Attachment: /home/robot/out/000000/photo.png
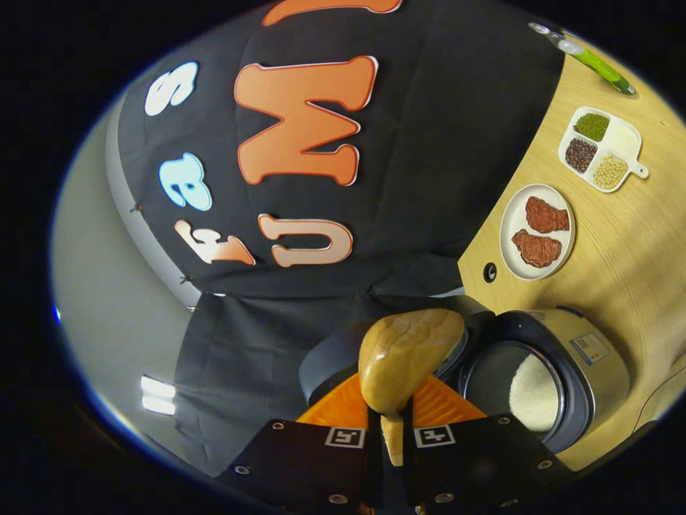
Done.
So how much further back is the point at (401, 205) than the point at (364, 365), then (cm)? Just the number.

50.0

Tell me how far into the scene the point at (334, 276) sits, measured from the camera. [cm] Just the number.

89.6

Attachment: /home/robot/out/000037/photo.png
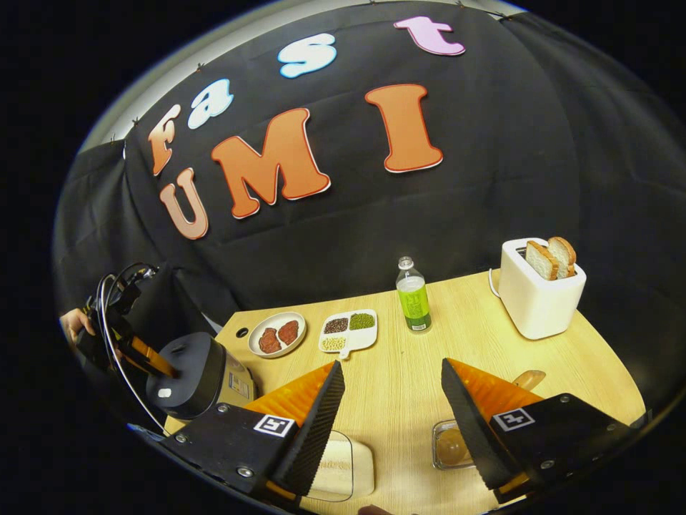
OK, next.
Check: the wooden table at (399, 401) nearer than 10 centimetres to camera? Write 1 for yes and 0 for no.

0

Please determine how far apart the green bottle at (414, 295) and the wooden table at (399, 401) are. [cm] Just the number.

24.9

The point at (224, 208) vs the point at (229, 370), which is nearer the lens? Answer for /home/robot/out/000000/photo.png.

point at (224, 208)

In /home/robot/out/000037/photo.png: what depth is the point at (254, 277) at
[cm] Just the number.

83.5

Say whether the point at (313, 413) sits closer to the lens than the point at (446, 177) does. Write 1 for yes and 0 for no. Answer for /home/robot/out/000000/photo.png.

1

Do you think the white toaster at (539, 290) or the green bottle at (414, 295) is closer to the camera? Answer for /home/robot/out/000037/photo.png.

white toaster

